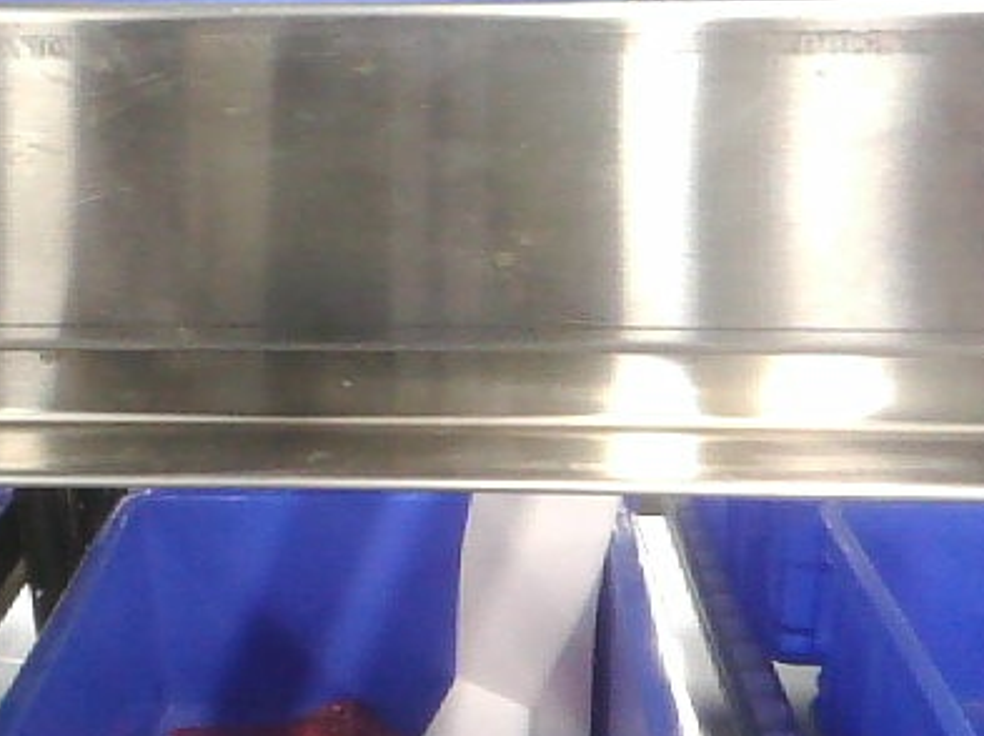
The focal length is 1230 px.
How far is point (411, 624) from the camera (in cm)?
87.6
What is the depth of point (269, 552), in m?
0.872
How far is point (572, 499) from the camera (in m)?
0.806
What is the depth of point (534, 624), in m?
0.831
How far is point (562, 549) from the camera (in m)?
0.808
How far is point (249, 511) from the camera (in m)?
0.866
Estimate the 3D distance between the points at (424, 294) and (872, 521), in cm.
73.0
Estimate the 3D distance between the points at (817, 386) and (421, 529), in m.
0.598
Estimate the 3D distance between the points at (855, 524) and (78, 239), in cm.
76.0
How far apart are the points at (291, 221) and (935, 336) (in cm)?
12.8
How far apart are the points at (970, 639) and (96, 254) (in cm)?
83.2
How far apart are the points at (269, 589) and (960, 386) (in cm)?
67.2
